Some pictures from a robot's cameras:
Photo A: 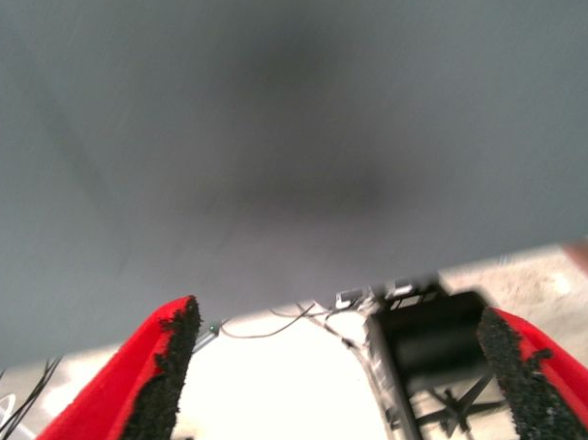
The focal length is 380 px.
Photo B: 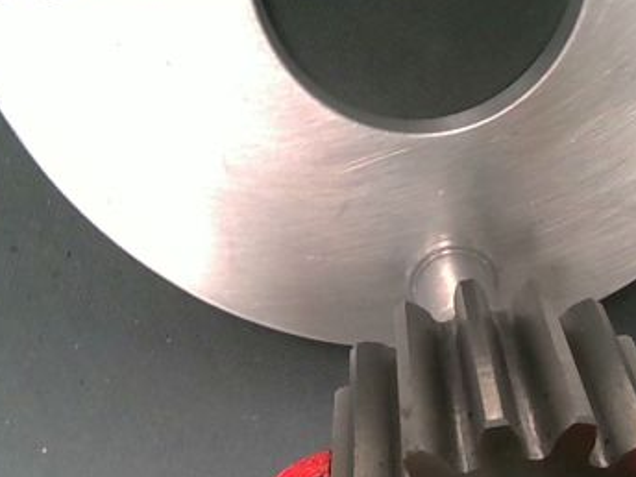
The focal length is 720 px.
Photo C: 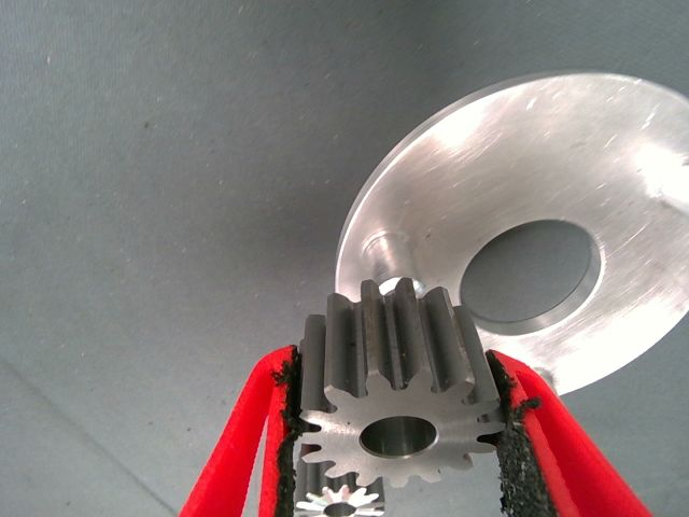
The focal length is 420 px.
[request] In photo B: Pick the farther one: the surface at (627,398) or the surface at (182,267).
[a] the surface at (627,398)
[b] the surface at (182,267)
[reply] b
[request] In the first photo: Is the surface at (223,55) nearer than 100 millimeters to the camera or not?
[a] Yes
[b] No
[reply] b
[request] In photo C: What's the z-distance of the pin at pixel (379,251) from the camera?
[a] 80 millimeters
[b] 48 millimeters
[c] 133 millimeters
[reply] c
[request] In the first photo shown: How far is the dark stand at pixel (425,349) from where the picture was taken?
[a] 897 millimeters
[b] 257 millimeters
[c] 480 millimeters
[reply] c
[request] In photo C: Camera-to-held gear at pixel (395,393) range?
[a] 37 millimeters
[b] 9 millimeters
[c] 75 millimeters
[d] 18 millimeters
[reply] c
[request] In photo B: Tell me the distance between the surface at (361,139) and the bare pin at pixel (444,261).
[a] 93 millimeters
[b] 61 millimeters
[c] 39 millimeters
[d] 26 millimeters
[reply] d
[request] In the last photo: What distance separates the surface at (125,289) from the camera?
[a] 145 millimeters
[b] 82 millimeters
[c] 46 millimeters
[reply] a
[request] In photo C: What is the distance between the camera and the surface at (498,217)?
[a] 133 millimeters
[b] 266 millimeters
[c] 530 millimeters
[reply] a
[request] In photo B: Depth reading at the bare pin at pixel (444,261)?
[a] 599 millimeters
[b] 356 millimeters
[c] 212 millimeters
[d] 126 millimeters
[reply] d
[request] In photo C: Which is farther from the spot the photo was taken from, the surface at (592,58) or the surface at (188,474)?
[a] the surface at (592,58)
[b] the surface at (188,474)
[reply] b
